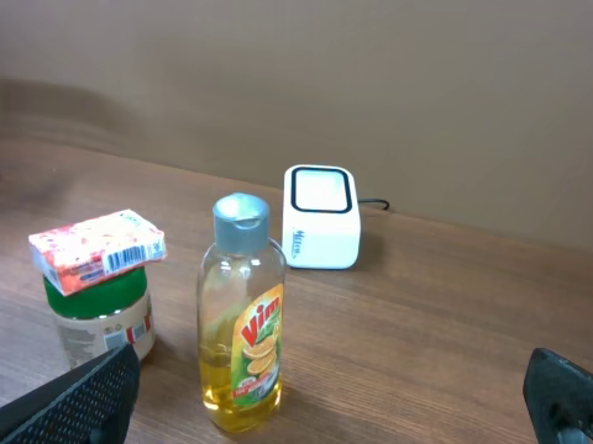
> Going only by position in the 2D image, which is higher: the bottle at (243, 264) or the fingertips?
The bottle at (243, 264)
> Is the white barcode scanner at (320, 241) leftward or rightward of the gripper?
Left
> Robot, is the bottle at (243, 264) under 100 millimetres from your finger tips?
No
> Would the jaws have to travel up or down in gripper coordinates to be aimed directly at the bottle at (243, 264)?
Down
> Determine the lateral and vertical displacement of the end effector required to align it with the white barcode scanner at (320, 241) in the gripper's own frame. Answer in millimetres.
Left by 15 millimetres / down by 139 millimetres
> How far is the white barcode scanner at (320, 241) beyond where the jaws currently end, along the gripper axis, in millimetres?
334 millimetres
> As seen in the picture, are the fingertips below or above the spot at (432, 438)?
Above
